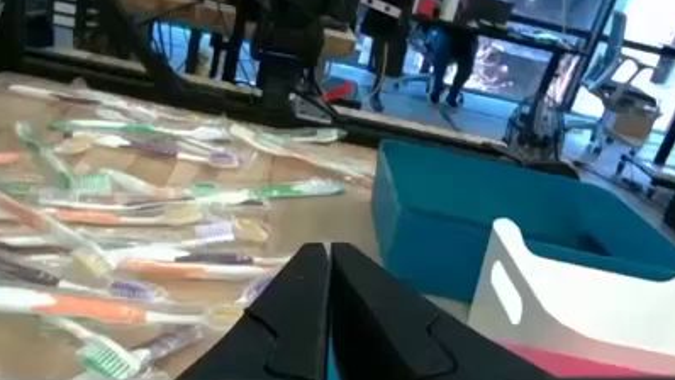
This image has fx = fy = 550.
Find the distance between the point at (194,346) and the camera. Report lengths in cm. Roughly 32.8cm.
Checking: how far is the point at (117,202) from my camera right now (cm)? Looks like 45.1cm.
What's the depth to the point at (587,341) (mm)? Roughly 298mm from the viewpoint.
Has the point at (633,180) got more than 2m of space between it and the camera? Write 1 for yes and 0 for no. 1
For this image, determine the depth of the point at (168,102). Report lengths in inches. Close to 29.1in.
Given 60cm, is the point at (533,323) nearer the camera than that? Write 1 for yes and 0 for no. 1
